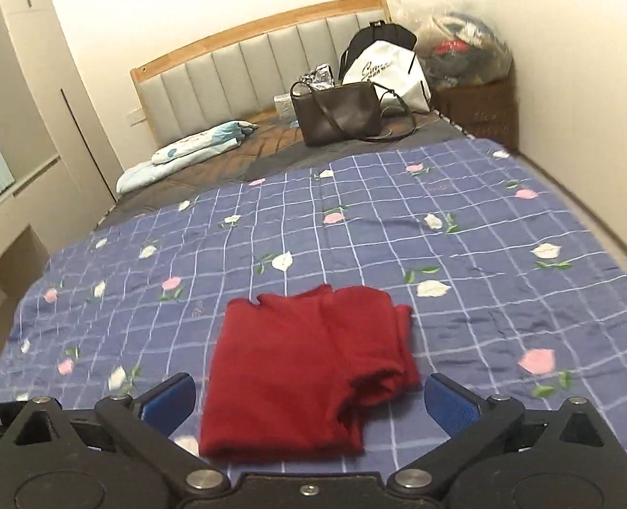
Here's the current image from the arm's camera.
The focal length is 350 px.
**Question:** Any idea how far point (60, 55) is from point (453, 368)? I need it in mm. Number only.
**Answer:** 2684

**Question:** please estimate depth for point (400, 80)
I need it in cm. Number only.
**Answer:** 127.6

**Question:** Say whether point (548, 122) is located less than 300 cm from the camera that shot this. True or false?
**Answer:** true

